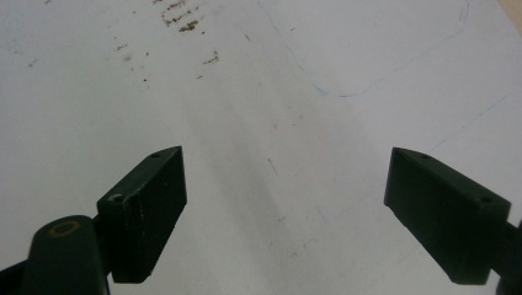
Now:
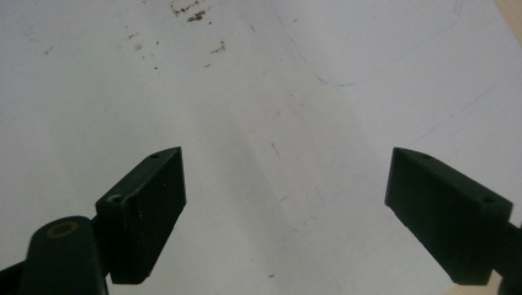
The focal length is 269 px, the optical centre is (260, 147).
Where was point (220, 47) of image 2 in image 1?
[214, 57]
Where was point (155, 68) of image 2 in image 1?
[145, 80]
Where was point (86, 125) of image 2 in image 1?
[70, 141]
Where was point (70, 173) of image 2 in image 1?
[51, 193]
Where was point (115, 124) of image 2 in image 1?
[100, 140]
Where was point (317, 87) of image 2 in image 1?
[316, 99]
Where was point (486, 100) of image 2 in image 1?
[500, 110]
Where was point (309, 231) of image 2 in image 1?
[310, 255]
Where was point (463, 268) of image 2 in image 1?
on the gripper
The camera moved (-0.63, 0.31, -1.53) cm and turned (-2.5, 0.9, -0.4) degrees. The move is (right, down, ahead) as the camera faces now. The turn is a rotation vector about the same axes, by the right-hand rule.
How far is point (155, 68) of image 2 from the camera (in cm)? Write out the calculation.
Same point in image 1: (145, 80)
Lens distortion: small
Without the rotation = (145, 80) rotated by (2.5, -0.9, 0.4) degrees = (139, 66)
Disparity in x = 139 − 155 = -16 px
Pixels from centre = 139 − 260 = -121 px
Depth = (focal length × move right − pixels from centre × move ahead) ÷ disparity = (269 × (-0.63) − (-121) × (-1.53)) ÷ (-16) = (-169.47 − 185.13) ÷ (-16) = -354.6 ÷ (-16) = 22.2 cm
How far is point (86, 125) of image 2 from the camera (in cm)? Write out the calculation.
Same point in image 1: (70, 141)
Lens distortion: small
Without the rotation = (70, 141) rotated by (2.5, -0.9, 0.4) degrees = (63, 128)
Disparity in x = 63 − 86 = -23 px
Pixels from centre = 63 − 260 = -197 px
Depth = (focal length × move right − pixels from centre × move ahead) ÷ disparity = (269 × (-0.63) − (-197) × (-1.53)) ÷ (-23) = (-169.47 − 301.41) ÷ (-23) = -470.88 ÷ (-23) = 20.5 cm
